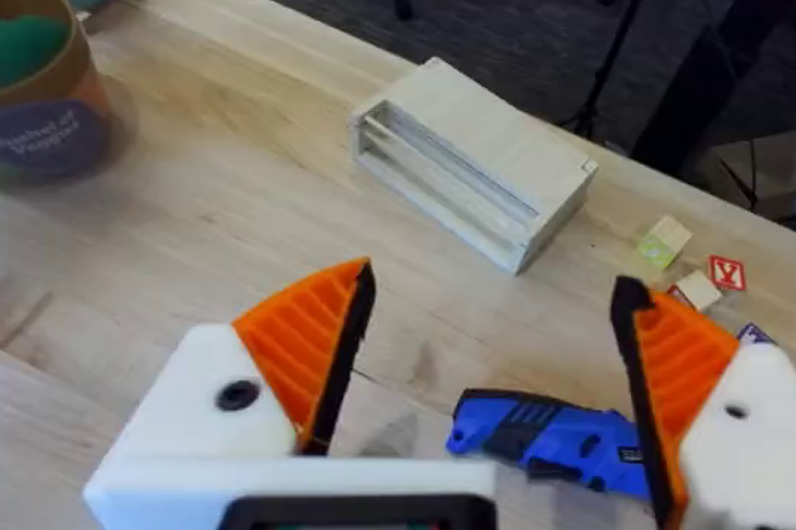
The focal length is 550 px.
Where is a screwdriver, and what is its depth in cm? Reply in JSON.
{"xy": [550, 437], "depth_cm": 34.5}
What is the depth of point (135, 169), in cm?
44.8
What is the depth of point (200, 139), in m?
0.48
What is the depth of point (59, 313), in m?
0.38
